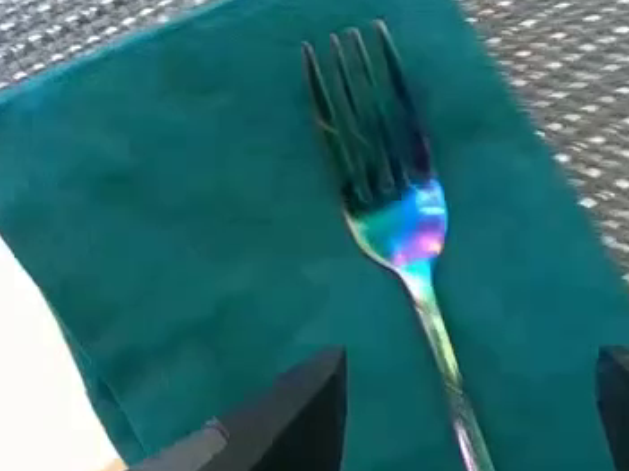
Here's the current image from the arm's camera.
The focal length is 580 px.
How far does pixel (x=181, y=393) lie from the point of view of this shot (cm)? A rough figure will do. about 15 cm
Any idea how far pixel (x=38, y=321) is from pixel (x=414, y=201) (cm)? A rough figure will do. about 10 cm
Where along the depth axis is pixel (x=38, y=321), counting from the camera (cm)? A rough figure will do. about 16 cm
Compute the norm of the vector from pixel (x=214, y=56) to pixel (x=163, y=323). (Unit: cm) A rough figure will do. about 7 cm
